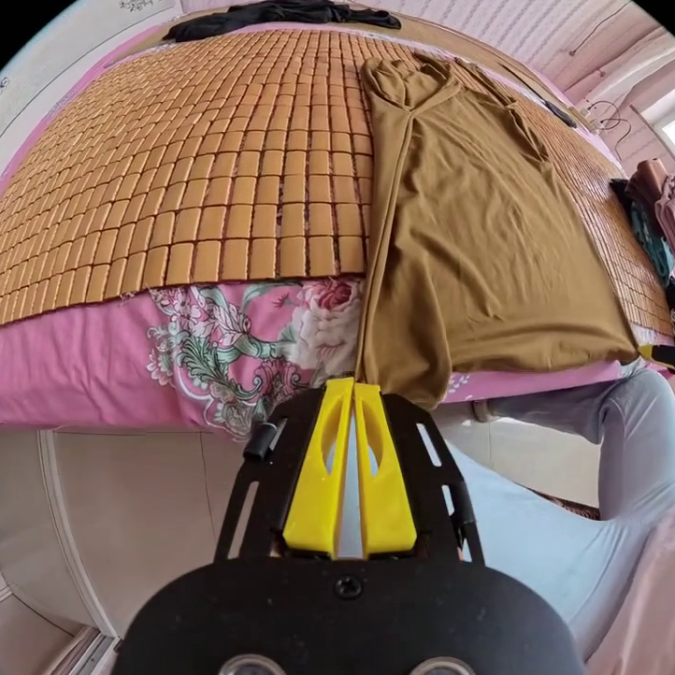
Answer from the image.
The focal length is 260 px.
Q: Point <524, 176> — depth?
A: 31.7 centimeters
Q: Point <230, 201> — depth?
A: 23.8 centimeters
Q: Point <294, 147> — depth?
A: 26.5 centimeters
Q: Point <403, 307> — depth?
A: 22.8 centimeters
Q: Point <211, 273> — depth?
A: 21.3 centimeters
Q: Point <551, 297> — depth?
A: 26.7 centimeters
